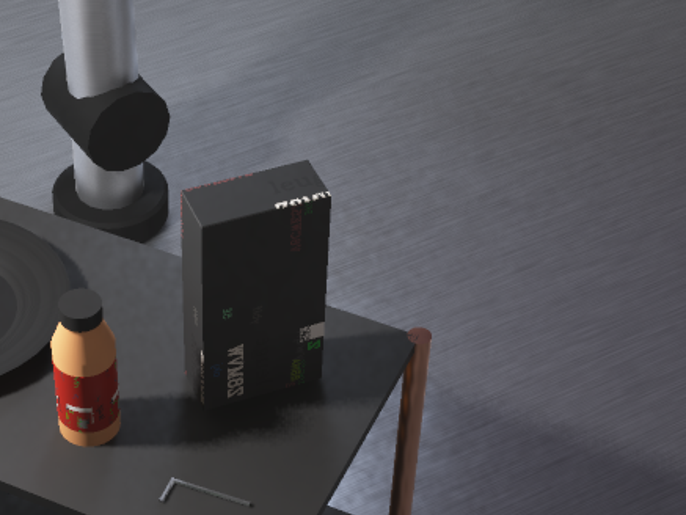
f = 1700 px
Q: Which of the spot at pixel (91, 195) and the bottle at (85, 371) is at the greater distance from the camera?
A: The spot at pixel (91, 195).
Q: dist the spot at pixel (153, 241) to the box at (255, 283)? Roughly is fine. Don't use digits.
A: Fifty-nine centimetres.
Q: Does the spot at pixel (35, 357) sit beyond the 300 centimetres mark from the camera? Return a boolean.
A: False
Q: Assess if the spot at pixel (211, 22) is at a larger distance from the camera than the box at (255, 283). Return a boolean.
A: True
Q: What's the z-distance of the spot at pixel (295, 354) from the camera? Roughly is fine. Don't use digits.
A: One hundred twenty-five centimetres.
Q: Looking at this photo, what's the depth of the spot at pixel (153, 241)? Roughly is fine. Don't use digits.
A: One hundred seventy-five centimetres.
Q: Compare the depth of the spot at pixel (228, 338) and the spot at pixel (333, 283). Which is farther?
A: The spot at pixel (333, 283).
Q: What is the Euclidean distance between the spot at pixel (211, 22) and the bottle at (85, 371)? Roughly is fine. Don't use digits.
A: Ninety-six centimetres.
